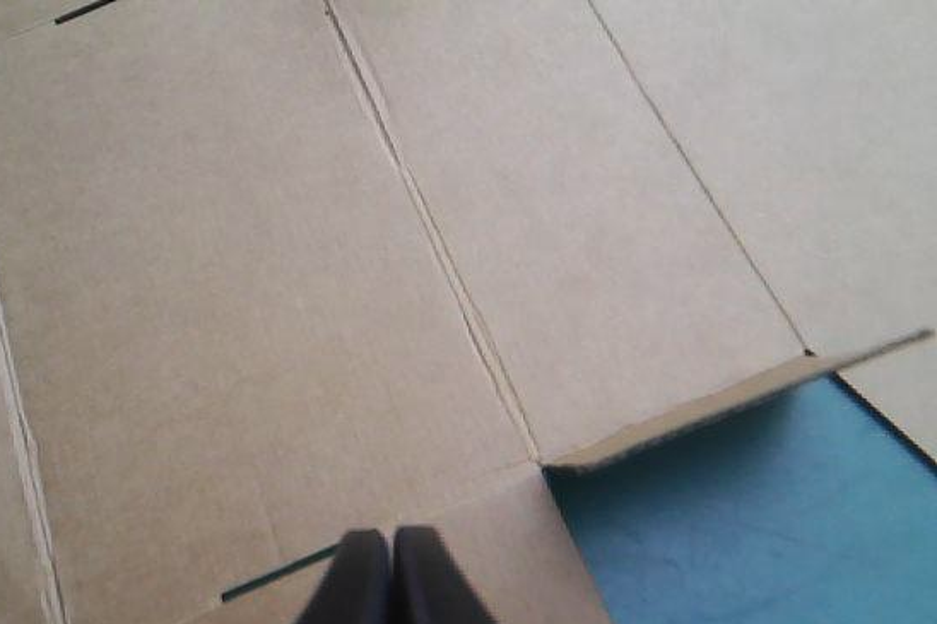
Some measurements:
the bare teal-green cover near x=766, y=583 horizontal side vs hand:
Right
the bare teal-green cover near x=766, y=583 offset from the gripper tips along pointing direction:
130 mm
